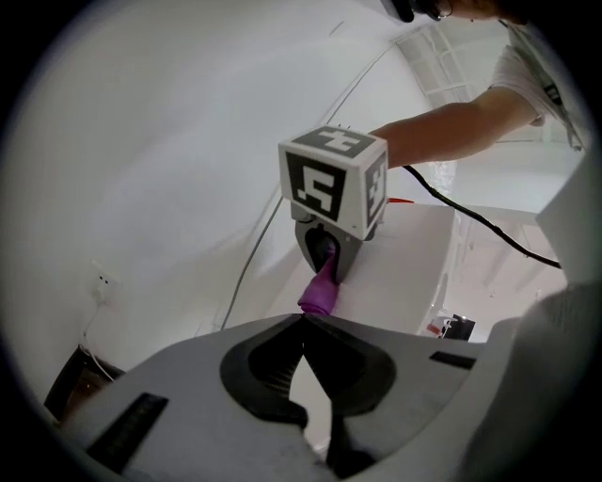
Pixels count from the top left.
> So how far away from us is the spot at column 272, row 133 in this picture? No need to be exact. Don't use digits.
Twenty-eight centimetres.
> So how far away from us is the spot at column 298, row 185 in this picture? No need to be exact. Don't use digits.
Twelve centimetres.
> So how far away from us is the spot at column 266, row 235 in this picture? No need to be exact. Don't use digits.
Thirty-two centimetres.
> So how far away from us is the spot at column 182, row 286 in this picture? No need to be exact. Don't use digits.
Twenty-four centimetres.
> So how far away from us is the spot at column 318, row 159 in this picture? No need to be exact. Don't use digits.
Nine centimetres.
> So how far away from us is the spot at column 248, row 308 in this picture? No need to be exact. Don't use digits.
Thirty-two centimetres.
> How far does the camera sit from the spot at column 306, row 164? No need to be exact. Don't use digits.
Ten centimetres.
> How far apart, point to point, are the spot at column 318, row 159 and the spot at column 248, row 308? No need to be exact. Don't use digits.
Thirty-five centimetres.
